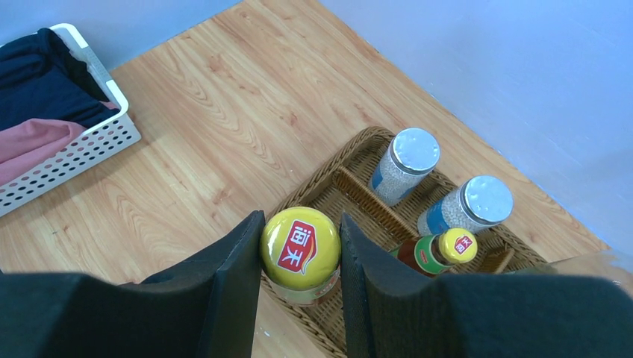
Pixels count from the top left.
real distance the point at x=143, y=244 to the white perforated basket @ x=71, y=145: 6.5 inches
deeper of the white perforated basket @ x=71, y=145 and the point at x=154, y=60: the point at x=154, y=60
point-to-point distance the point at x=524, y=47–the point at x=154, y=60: 23.8 inches
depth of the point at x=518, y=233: 20.4 inches
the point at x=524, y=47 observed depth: 17.2 inches
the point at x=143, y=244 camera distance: 18.1 inches
